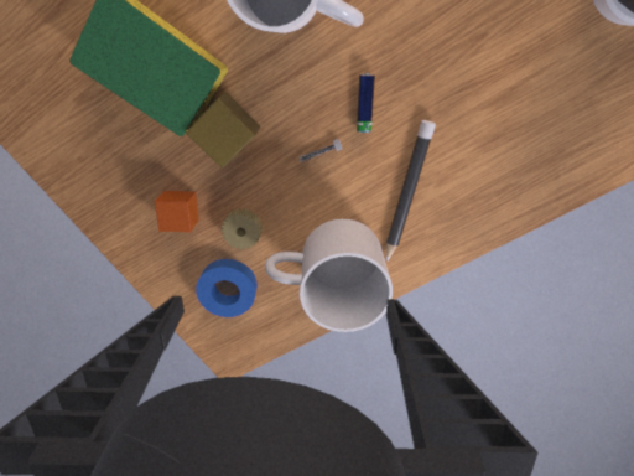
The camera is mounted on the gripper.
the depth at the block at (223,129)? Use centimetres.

36.9

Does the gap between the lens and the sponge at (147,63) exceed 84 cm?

no

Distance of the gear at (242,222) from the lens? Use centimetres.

43.5

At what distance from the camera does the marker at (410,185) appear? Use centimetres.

42.0

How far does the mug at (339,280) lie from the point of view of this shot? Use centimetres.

47.7

